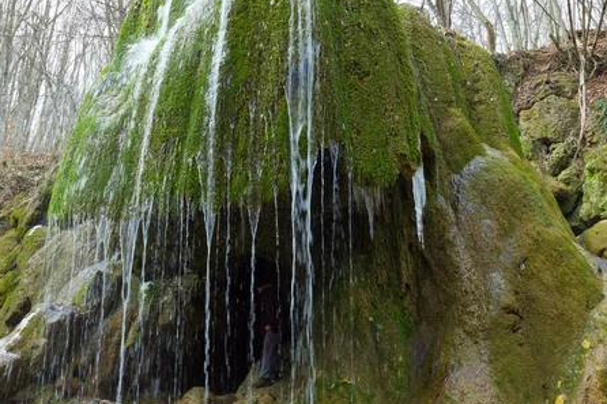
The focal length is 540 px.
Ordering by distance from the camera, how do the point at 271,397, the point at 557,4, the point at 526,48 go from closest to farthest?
1. the point at 271,397
2. the point at 557,4
3. the point at 526,48

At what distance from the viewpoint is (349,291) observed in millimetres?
6784

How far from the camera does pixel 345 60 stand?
6.01m

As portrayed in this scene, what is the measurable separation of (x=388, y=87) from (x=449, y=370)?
322cm

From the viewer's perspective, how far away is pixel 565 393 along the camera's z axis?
544 cm

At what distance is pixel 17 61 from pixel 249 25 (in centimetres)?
2098

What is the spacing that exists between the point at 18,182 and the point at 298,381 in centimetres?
1102

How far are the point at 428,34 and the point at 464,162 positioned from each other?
2.27m

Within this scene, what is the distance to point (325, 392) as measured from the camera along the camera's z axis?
20.9 feet

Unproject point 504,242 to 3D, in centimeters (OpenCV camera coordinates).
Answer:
(241, 49, 647)

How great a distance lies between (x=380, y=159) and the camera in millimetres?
5806

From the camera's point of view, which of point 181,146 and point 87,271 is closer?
point 181,146

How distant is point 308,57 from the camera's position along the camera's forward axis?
582 cm

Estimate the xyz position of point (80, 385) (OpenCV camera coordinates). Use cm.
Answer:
(-311, 257, 762)

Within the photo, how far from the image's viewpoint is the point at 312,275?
6890mm

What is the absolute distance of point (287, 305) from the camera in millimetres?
7841

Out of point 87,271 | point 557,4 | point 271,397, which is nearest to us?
point 271,397

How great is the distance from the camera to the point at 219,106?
5.81m

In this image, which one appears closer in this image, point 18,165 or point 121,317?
point 121,317

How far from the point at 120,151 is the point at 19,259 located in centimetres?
548

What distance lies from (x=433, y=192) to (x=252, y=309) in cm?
312

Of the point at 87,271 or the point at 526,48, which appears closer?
the point at 87,271

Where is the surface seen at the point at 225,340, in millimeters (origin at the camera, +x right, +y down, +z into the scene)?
(-1185, 2101, 8231)
